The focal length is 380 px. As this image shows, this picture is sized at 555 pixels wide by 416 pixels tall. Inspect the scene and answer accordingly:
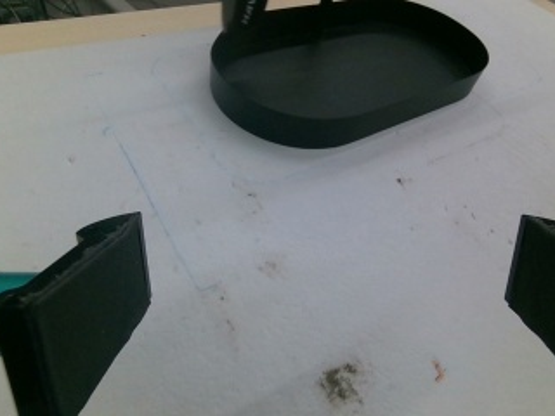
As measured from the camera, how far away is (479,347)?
8.18 inches

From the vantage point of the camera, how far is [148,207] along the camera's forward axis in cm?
23.3

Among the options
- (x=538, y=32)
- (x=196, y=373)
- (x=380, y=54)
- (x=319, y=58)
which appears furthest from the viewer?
(x=538, y=32)

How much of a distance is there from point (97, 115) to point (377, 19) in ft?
1.08

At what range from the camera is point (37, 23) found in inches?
14.52

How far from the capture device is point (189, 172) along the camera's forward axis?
0.26 meters

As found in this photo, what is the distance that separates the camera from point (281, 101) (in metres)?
0.32

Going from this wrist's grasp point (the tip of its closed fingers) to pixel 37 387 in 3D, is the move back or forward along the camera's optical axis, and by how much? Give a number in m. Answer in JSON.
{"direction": "back", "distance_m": 0.056}

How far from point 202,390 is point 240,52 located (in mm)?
286

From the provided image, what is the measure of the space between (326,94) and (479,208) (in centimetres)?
15.8

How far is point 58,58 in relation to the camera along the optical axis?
311 mm

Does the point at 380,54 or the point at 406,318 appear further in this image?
the point at 380,54

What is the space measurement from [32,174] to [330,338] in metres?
0.21

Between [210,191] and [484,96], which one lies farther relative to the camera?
[484,96]

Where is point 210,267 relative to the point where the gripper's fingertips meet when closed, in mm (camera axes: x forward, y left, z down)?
(102, 52, 28)

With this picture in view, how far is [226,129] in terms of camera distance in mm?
287

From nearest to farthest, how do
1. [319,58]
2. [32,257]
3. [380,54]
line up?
[32,257]
[319,58]
[380,54]

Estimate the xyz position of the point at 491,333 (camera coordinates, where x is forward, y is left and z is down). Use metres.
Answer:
(0.214, -0.125, 0.073)

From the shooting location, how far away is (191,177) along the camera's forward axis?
25.3cm

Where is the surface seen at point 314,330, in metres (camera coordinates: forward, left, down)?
(0.201, -0.020, 0.066)

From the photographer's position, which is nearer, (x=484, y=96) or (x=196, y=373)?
(x=196, y=373)

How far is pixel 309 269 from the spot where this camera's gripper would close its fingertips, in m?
0.12

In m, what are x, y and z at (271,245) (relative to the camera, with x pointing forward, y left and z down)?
(0.230, 0.004, 0.023)

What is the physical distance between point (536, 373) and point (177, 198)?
0.23m

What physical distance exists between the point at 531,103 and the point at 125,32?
0.43 meters

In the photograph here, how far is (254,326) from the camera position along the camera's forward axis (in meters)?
0.20

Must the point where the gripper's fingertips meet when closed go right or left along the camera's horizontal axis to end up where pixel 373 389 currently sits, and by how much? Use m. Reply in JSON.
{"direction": "right", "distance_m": 0.034}
